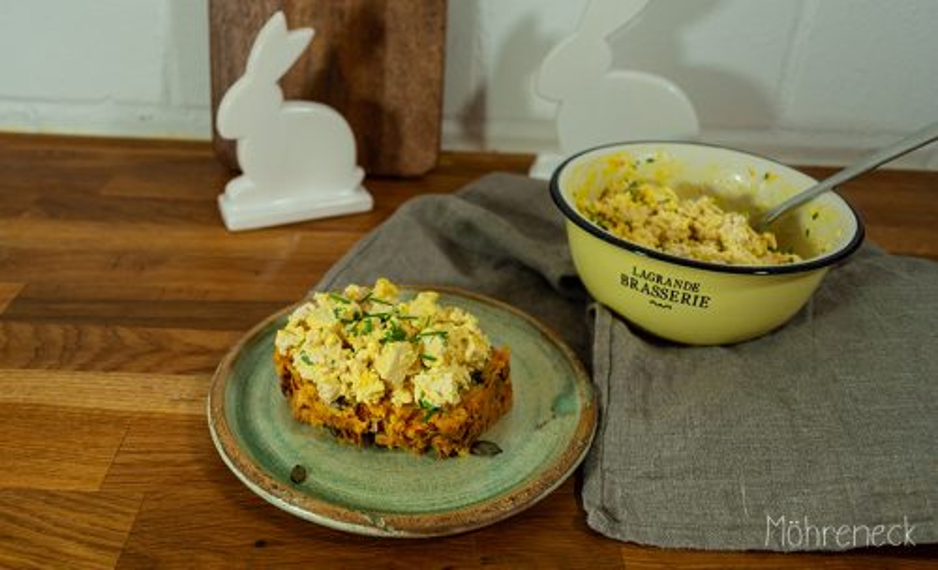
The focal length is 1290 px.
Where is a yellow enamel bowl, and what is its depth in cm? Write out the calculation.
Pixel: (700, 282)
Endpoints: (558, 207), (847, 255)
Size in pixels = sqrt((847 - 558)^2 + (255 - 207)^2) = 293 px
Real size: about 16.9 cm
Depth = focal length * real size / size in pixels = 1290 * 16.9 / 293 = 74.4 cm
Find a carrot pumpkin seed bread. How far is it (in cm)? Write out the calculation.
Pixel: (393, 370)
Endpoints: (276, 342), (511, 398)
Size in pixels = sqrt((511 - 276)^2 + (398 - 342)^2) = 242 px
Real size: about 12.3 cm
Depth = focal length * real size / size in pixels = 1290 * 12.3 / 242 = 65.6 cm
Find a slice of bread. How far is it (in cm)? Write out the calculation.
Pixel: (408, 415)
Endpoints: (293, 411), (507, 411)
Size in pixels = 507 - 293 = 214 px
Real size: about 10.9 cm
Depth = focal length * real size / size in pixels = 1290 * 10.9 / 214 = 65.7 cm
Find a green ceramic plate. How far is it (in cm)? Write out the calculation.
Pixel: (408, 475)
Endpoints: (220, 452), (591, 430)
Size in pixels = sqrt((591 - 220)^2 + (452 - 430)^2) = 372 px
Real size: about 18.9 cm
Depth = focal length * real size / size in pixels = 1290 * 18.9 / 372 = 65.5 cm
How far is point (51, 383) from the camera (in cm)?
71.7
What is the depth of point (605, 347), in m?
0.73
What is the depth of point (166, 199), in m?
0.94
